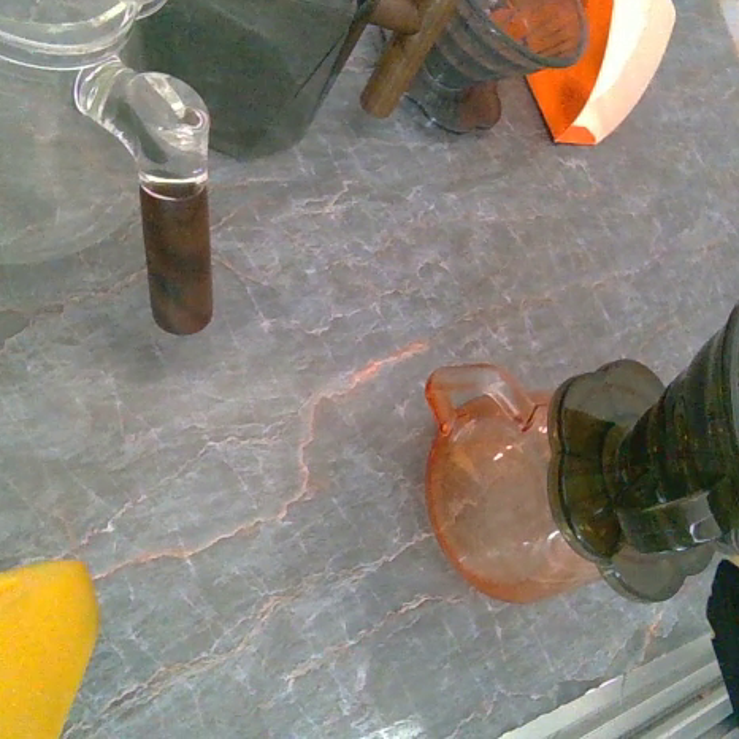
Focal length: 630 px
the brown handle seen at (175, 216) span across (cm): 2
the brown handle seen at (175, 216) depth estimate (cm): 19
